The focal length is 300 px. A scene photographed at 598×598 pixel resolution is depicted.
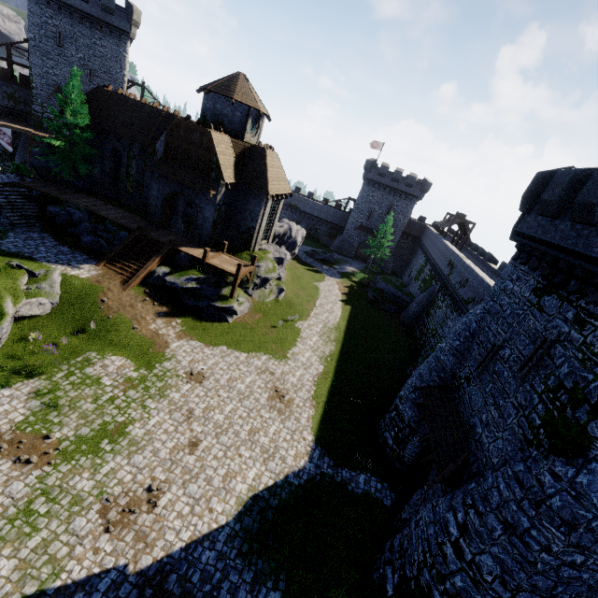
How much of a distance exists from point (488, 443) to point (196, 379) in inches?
591

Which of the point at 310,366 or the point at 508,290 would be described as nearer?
the point at 508,290

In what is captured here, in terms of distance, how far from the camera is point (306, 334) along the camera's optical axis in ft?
89.2

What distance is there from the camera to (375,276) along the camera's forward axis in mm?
51938

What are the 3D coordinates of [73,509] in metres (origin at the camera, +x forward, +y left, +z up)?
(10.92, 8.24, -7.70)

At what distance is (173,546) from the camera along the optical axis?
36.0ft

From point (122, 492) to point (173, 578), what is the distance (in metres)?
3.67

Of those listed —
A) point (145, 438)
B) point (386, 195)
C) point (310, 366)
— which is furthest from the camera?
point (386, 195)

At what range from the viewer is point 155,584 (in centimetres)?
998

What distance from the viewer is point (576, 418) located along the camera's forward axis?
8.17 metres

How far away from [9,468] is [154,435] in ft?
16.5

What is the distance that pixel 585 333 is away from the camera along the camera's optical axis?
356 inches

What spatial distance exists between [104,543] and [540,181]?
2308cm

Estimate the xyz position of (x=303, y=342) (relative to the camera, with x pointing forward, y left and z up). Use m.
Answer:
(25.80, -0.36, -3.75)

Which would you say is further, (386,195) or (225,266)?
(386,195)

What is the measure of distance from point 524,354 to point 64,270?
2632 centimetres

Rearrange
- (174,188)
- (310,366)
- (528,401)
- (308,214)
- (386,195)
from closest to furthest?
(528,401) → (310,366) → (174,188) → (386,195) → (308,214)

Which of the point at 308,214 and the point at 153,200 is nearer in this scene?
the point at 153,200

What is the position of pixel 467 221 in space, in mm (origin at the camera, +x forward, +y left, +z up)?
(42188, -23796, 10876)

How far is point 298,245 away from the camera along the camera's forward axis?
35.8 metres

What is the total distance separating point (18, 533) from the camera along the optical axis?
9.91 meters

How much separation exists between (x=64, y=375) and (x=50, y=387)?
93 cm

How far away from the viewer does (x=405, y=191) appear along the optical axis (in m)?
51.9
